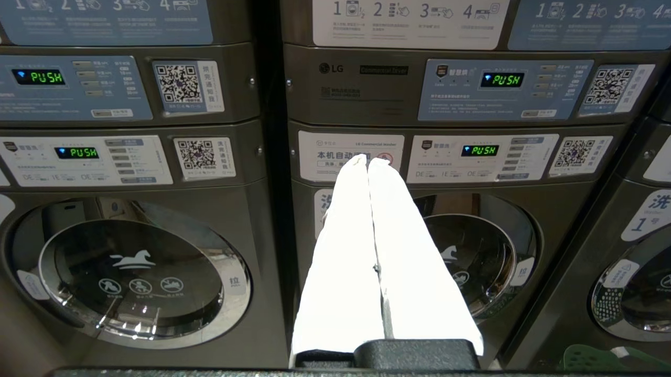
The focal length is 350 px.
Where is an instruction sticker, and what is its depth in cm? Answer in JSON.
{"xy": [436, 24], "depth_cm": 50.9}
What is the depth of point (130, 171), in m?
0.639
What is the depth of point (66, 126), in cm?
57.8
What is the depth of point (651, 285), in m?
0.907
